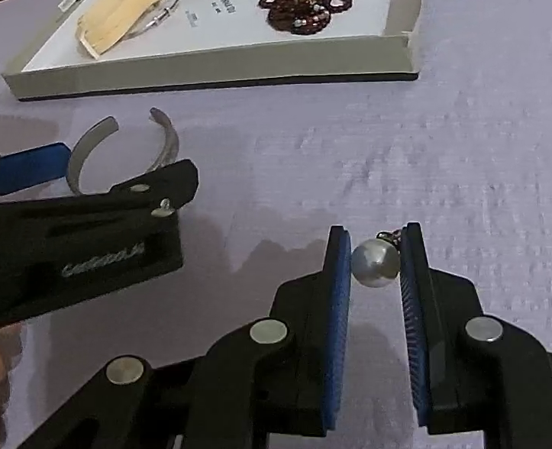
Depth reading at point x=133, y=264 in cm? Round it. Leave out the unit.
Answer:
14
Point x=543, y=10 closer than 10 cm to the lens?
Answer:
No
distance camera point x=443, y=162
Use cm. Round it. Leave out the unit.
Answer:
18
Is point x=240, y=390 less than 17 cm away from where the picture was taken?
Answer:
Yes
Which one is farther, camera-wise: point x=62, y=210 or point x=244, y=251?
Answer:
point x=244, y=251
